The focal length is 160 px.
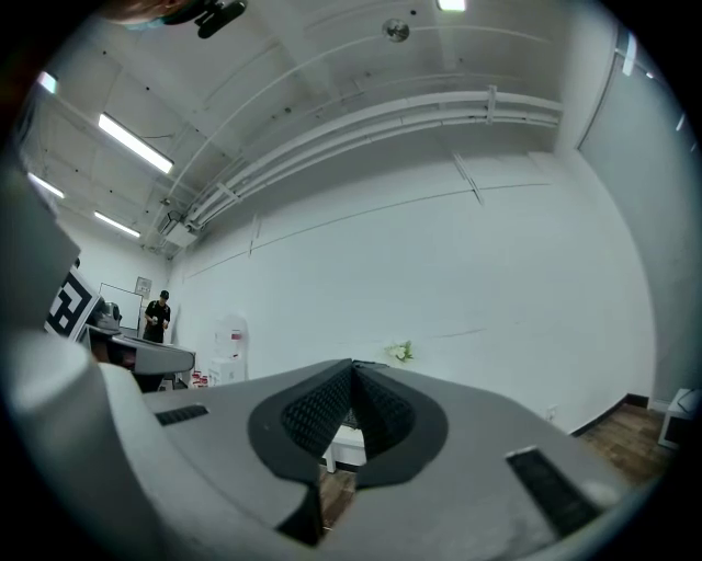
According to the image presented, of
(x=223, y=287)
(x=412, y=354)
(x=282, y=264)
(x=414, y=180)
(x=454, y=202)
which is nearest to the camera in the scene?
(x=412, y=354)

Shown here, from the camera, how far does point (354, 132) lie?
1.231 metres

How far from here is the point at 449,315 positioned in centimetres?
97.9

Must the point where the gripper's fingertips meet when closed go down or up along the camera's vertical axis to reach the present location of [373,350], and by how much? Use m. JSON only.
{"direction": "down", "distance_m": 0.459}

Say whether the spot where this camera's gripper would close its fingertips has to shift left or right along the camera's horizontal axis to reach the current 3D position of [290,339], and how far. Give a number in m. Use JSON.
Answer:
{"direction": "left", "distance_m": 0.534}

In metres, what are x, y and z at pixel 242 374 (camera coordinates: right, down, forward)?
(-1.139, 1.027, 1.406)

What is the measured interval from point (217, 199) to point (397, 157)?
253.4 centimetres

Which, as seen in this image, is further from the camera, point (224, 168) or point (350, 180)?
point (224, 168)

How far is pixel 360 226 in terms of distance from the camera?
144.3 cm

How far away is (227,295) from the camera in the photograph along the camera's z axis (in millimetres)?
1922

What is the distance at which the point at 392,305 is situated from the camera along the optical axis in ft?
3.739

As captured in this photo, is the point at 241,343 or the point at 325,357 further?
the point at 241,343

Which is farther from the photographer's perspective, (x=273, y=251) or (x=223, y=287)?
(x=223, y=287)

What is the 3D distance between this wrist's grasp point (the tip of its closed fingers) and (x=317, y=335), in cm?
127.1

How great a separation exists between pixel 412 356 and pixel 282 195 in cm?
243.5

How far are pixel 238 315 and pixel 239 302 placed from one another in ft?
0.483

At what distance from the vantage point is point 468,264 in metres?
1.017

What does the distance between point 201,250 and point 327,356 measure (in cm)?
368.7

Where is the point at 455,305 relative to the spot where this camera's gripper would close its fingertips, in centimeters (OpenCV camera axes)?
(69.4, 13.6, 87.4)

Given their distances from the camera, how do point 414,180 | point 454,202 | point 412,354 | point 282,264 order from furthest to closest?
point 282,264
point 414,180
point 454,202
point 412,354

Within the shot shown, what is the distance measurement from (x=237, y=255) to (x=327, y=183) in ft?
5.221

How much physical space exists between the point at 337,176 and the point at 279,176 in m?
0.674

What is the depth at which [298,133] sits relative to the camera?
1738 millimetres

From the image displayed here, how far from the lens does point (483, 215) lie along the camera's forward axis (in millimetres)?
1064

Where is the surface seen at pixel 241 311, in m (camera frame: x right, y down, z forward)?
(-1.283, 0.412, 1.711)

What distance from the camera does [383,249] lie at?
129.4cm

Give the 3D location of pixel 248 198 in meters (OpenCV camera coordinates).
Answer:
(-1.866, -1.410, 2.555)
